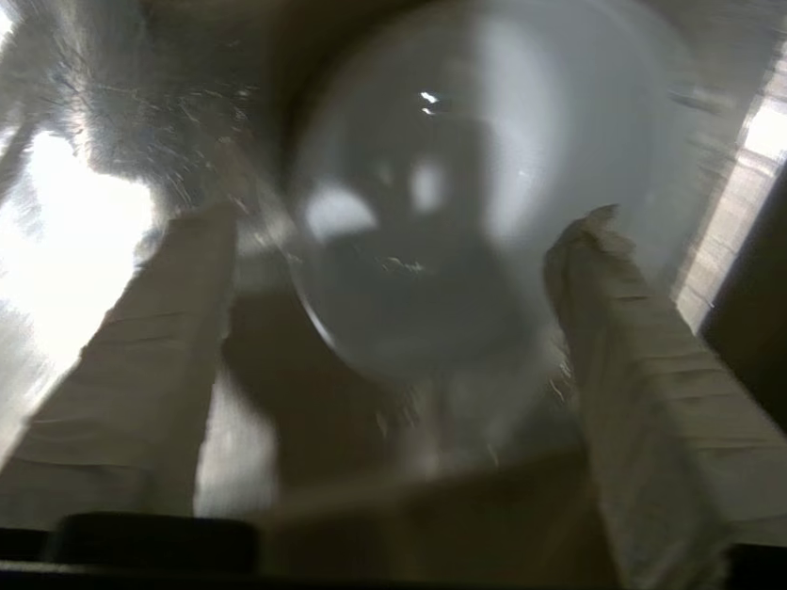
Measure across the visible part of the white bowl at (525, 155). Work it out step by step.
Physical size ~ 17.3 cm
Edges: (295, 240), (683, 98)
Size in the image = sqrt((683 - 295)**2 + (240 - 98)**2) = 413 px
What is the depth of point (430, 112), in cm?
22.6
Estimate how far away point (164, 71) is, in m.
0.190
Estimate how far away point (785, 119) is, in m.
0.243
